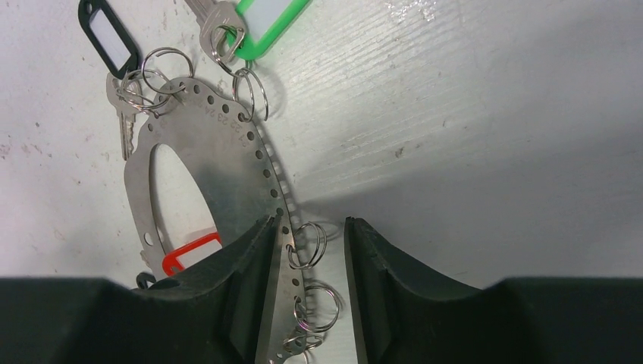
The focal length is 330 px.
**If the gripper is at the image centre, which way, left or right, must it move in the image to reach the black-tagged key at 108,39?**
left

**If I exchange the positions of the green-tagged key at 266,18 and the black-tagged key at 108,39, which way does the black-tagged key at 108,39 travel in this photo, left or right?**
right

